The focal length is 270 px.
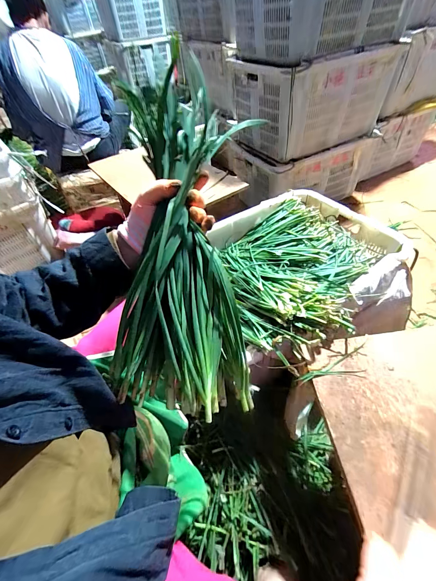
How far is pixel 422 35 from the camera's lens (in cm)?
121.7

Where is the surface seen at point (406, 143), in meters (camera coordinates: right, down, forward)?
(1.261, -0.984, 1.794)

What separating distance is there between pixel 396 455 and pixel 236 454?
0.394 metres

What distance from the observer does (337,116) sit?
125.1cm

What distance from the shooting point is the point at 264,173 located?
1359 millimetres

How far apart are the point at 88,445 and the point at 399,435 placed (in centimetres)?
44.9

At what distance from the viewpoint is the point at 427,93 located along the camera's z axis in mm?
1667

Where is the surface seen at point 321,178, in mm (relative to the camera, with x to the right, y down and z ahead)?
(592, -638, 1532)

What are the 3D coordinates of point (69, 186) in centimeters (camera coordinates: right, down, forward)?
(-89.7, -63.2, 162.1)

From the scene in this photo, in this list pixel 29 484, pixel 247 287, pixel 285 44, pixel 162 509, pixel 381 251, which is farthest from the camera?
pixel 285 44

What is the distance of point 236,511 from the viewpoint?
60.6 centimetres

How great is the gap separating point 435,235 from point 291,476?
1.383 m

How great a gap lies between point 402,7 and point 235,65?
0.690m

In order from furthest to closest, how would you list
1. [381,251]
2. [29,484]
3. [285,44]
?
[285,44], [381,251], [29,484]

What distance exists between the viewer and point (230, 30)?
148.7cm

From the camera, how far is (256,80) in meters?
1.159

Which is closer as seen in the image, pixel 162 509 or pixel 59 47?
pixel 162 509

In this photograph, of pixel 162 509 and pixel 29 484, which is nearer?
pixel 29 484

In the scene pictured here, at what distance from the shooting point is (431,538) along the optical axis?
0.290 metres

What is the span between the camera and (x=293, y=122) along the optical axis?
4.031ft

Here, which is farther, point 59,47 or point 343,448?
point 59,47

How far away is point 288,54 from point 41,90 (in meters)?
1.221

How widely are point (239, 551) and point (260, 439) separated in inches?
8.88
